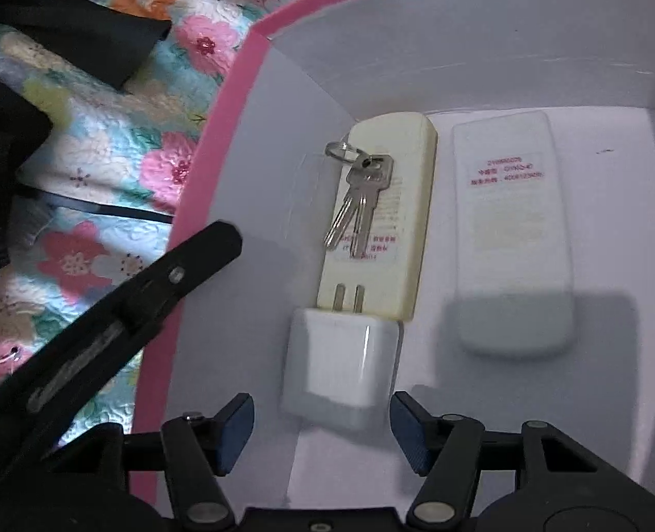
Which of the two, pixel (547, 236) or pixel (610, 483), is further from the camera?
pixel (547, 236)
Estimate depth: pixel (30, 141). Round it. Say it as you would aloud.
forty-one centimetres
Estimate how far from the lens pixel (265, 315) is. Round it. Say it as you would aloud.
nineteen centimetres
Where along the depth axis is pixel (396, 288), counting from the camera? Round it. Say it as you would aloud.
eighteen centimetres
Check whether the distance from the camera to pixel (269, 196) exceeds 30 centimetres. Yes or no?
no
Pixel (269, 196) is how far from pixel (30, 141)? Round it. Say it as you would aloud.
forty-eight centimetres
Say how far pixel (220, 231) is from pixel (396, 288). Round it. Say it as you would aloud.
nine centimetres
